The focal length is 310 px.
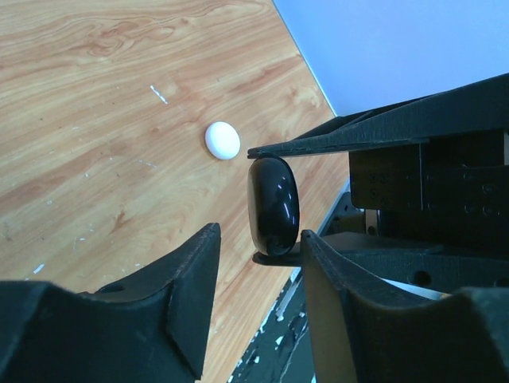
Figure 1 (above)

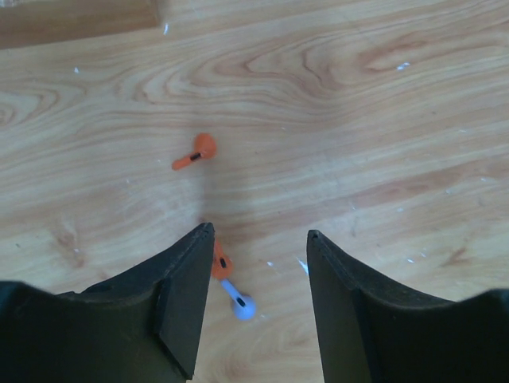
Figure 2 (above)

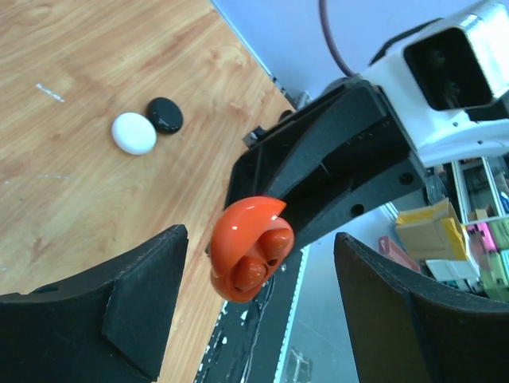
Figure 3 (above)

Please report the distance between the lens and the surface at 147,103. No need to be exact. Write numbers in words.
three hundred ninety-eight millimetres
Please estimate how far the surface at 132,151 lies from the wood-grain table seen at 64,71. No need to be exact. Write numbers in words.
one hundred seven millimetres
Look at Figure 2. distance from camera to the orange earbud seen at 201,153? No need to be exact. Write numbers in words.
two hundred thirteen millimetres
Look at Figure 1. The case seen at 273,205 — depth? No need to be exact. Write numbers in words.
one hundred thirty-three millimetres
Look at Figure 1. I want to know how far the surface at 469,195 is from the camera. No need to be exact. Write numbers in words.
one hundred forty-seven millimetres
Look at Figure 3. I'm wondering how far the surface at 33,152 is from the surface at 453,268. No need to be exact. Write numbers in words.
four thousand thirty millimetres
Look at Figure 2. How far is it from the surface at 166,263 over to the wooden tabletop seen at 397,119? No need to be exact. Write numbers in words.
one hundred ninety-six millimetres
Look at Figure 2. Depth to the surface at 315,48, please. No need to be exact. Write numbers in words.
two hundred thirteen millimetres
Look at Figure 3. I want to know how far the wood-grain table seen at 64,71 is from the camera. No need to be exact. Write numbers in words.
three hundred twenty-nine millimetres
